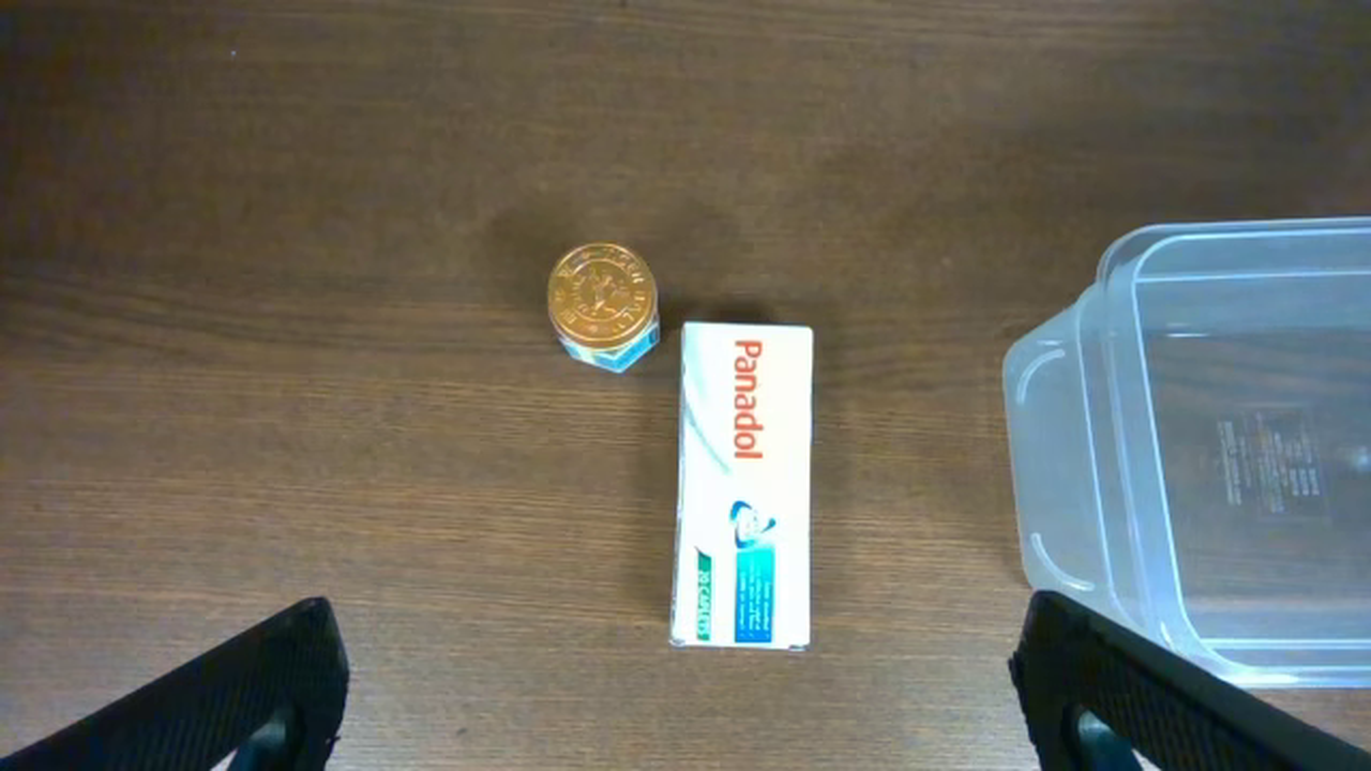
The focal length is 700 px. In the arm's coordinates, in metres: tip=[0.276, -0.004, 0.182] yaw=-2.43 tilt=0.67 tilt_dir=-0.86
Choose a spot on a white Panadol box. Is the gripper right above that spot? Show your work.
White Panadol box: at (740, 598)
Spot straight below the gripper: (684, 575)
Error right in the image ~ 0.020 m
Error up in the image ~ -0.008 m
Image right, in the arm's axes = (cos(yaw), sin(yaw)) = (cos(-2.43), sin(-2.43)) = (-0.757, -0.653)
Image up, in the arm's axes = (-sin(yaw), cos(yaw)) = (0.653, -0.757)
Move = error right * image right + error up * image up = 0.020 * (-0.757, -0.653) + (-0.008) * (0.653, -0.757) = (-0.020, -0.007) m
New position = tip + move = (0.276, -0.004) + (-0.020, -0.007) = (0.256, -0.011) m
Distance to move = sqrt((-0.020)**2 + (-0.007)**2) = 0.021 m
Lined up (within 0.02 m)? 0.021 >= 0.02, so no
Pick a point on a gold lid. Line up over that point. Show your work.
Gold lid: at (603, 288)
Spot straight below the gripper: (684, 575)
Error right in the image ~ -0.030 m
Error up in the image ~ 0.101 m
Image right, in the arm's axes = (cos(yaw), sin(yaw)) = (cos(-2.43), sin(-2.43)) = (-0.757, -0.653)
Image up, in the arm's axes = (-sin(yaw), cos(yaw)) = (0.653, -0.757)
Move = error right * image right + error up * image up = -0.030 * (-0.757, -0.653) + 0.101 * (0.653, -0.757) = (0.089, -0.057) m
New position = tip + move = (0.276, -0.004) + (0.089, -0.057) = (0.365, -0.061) m
Distance to move = sqrt(0.089**2 + (-0.057)**2) = 0.106 m
Lined up already (within 0.02 m)? 0.106 >= 0.02, so no
